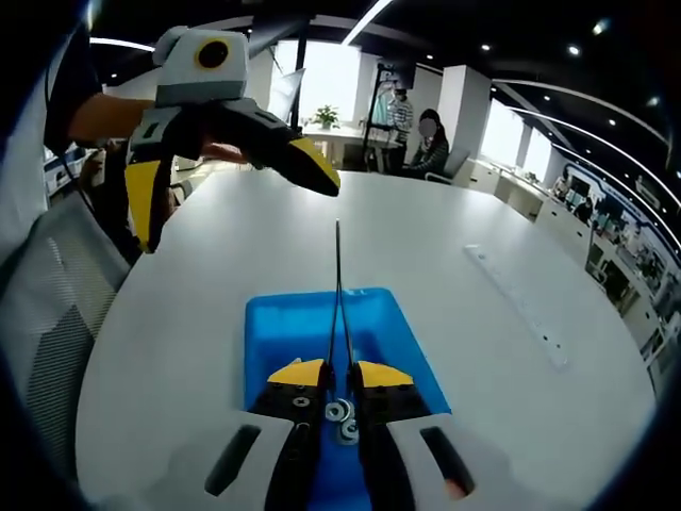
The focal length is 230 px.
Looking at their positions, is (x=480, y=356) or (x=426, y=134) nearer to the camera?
(x=480, y=356)

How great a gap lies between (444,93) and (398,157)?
2.592 meters

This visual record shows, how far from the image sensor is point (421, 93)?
3.216m

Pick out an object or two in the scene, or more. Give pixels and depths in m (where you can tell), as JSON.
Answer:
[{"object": "container", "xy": [293, 326], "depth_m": 0.186}, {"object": "tweezers", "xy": [337, 283]}]

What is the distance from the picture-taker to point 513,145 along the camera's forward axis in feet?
11.447

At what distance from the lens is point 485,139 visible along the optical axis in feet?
11.041

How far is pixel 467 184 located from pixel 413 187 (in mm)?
3485

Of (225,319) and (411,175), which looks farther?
(411,175)

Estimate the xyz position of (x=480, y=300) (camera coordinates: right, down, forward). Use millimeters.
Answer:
(197, 57, 273)

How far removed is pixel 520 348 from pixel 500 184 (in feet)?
9.687

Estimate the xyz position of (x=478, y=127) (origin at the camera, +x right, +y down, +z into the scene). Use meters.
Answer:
(2.531, -2.481, 3.059)

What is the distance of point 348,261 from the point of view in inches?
12.15

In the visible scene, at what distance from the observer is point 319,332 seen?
7.80 inches

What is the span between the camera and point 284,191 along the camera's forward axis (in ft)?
1.645

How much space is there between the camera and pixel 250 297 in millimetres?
233

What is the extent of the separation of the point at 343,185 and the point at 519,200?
294.8 centimetres

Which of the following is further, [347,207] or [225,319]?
[347,207]

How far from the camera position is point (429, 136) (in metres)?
1.798
